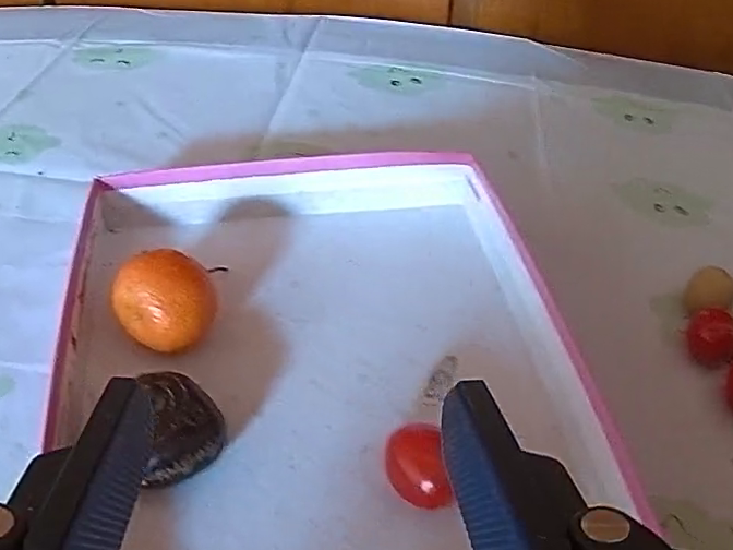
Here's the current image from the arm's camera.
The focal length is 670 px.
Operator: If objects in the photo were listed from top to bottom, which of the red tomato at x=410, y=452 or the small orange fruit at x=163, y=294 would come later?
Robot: the red tomato
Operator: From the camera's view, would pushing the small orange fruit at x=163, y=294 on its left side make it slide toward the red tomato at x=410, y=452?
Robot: yes
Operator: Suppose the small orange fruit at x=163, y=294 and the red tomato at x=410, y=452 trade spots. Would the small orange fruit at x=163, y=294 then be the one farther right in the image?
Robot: yes
